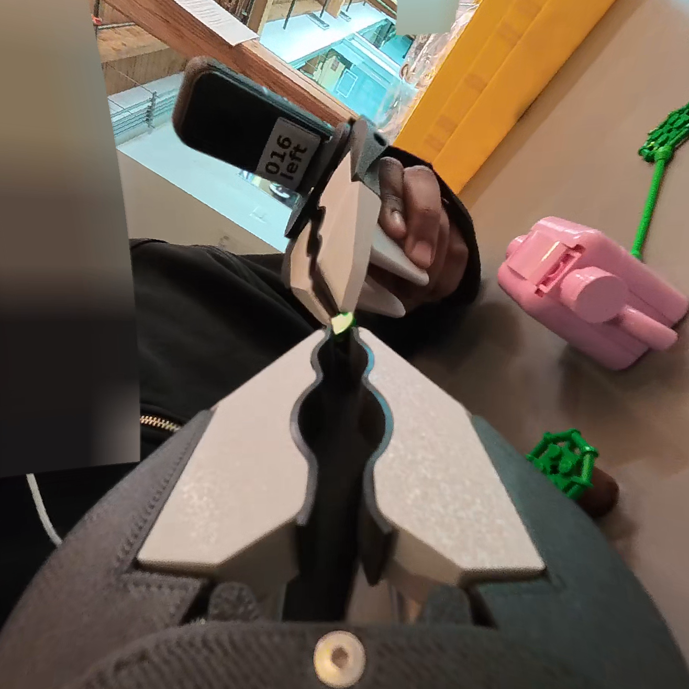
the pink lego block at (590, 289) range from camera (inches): 5.2
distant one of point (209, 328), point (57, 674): point (209, 328)
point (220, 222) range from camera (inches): 151.6
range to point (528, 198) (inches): 13.1
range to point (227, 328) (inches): 13.9
